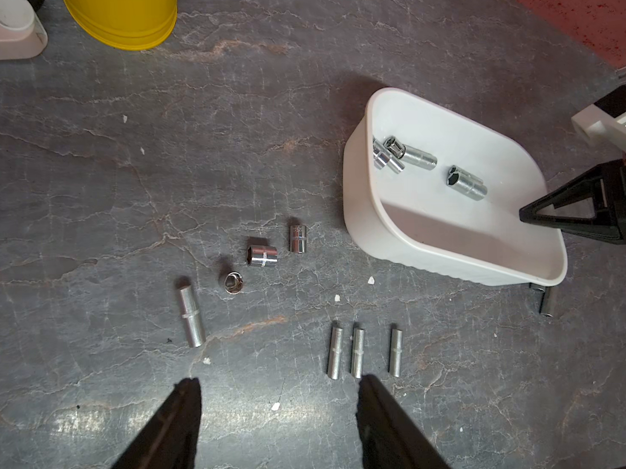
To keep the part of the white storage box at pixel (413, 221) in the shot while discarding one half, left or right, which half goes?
left

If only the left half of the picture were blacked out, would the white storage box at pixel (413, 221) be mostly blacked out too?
no

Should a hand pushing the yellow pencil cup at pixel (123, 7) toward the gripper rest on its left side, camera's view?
yes

